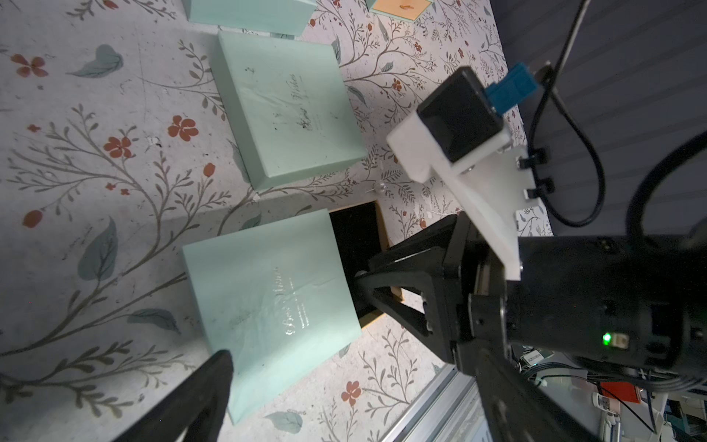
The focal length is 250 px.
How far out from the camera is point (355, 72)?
0.893 ft

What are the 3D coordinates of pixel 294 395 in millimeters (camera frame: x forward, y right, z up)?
(183, -43, -120)

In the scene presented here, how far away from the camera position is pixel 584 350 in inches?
4.18

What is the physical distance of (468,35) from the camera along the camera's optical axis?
1.513 feet

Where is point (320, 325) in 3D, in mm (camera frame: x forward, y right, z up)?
(157, -20, -62)

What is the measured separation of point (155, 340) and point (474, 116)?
7.78 inches

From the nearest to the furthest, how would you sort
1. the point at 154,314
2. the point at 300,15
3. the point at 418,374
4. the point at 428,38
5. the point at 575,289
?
the point at 575,289, the point at 154,314, the point at 300,15, the point at 418,374, the point at 428,38

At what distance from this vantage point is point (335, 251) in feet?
0.553

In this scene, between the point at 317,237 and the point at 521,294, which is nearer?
the point at 521,294

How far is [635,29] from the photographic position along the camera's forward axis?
43.7 centimetres

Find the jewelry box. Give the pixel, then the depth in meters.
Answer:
(268,306), 0.141 meters

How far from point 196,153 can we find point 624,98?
0.706 meters

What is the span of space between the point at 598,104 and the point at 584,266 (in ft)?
1.947

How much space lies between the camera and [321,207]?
0.725 ft

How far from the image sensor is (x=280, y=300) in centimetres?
14.5

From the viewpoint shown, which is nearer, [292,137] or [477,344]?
[477,344]

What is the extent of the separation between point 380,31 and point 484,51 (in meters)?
0.305

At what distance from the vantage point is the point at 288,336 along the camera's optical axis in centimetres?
14.5
